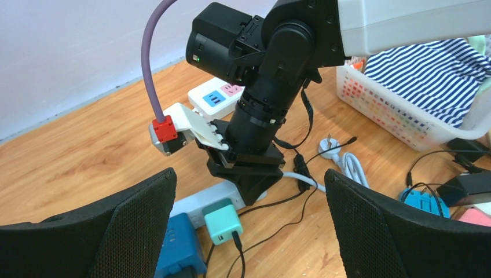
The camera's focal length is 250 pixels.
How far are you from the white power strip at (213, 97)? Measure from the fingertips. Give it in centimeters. 35.2 cm
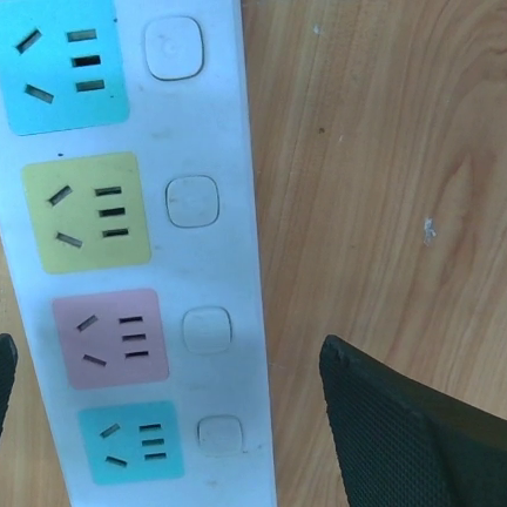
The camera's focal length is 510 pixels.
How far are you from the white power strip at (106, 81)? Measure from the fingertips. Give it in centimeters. 7.6 cm
